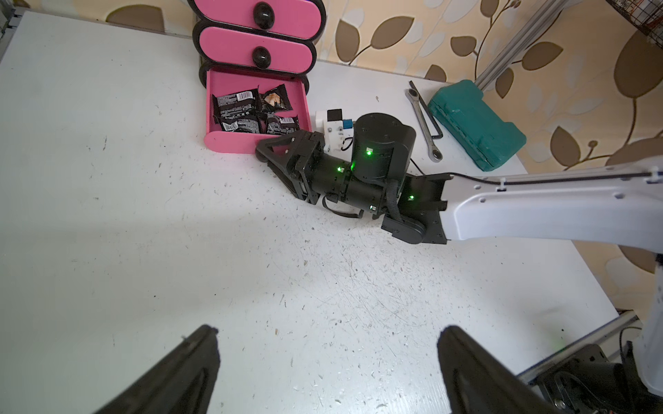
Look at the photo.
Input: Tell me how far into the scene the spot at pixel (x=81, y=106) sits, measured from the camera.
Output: approximately 34.9 cm
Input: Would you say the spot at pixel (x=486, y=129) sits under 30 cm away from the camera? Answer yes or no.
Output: no
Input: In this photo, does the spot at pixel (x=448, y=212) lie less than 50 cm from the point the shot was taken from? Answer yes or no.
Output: yes
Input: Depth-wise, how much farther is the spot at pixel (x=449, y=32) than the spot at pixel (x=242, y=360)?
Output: approximately 36.8 cm
